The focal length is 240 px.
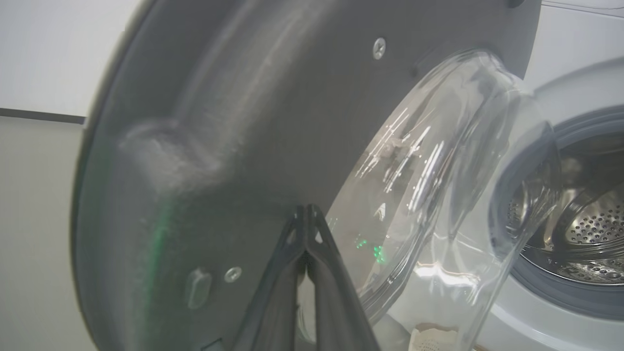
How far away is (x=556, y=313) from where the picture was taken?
37.1cm

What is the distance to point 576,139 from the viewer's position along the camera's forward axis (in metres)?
0.297

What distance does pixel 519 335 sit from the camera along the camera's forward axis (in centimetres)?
40.2

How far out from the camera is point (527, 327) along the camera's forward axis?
0.394 m

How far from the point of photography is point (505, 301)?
1.339ft

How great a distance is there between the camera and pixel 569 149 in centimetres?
30.7

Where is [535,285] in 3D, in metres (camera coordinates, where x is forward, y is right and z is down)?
(0.384, 0.377, 0.189)

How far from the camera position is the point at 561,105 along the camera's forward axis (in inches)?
11.64

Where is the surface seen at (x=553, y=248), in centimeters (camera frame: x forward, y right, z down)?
(37.8, 40.2, 12.6)

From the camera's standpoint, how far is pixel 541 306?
1.256 feet

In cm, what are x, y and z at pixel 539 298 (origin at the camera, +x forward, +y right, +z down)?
(38.3, 38.5, 21.1)

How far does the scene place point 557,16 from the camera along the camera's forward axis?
10.62 inches
